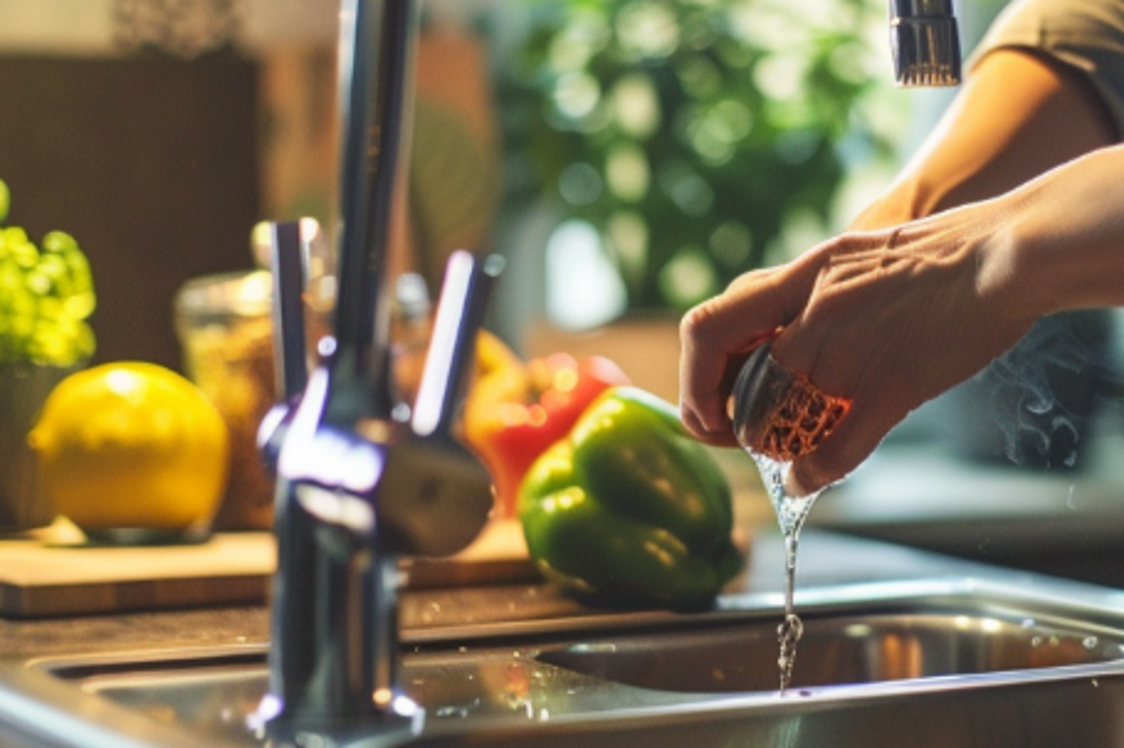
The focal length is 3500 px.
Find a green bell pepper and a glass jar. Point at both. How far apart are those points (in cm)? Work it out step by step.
Green bell pepper: pixel (631, 507), depth ≈ 150.6 cm
Glass jar: pixel (233, 378), depth ≈ 168.6 cm
Gap across the image ≈ 20.8 cm
Depth gap = 168.6 − 150.6 = 18.0 cm
Distance = √(gap across the image² + depth gap²) = √(20.8² + 18.0²) = 27.5 cm
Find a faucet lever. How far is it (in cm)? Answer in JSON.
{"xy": [455, 339], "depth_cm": 117.8}
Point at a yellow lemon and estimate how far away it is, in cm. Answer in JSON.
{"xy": [132, 450], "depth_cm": 158.5}
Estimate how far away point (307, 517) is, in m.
1.175
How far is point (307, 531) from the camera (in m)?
1.176
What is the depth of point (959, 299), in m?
1.249
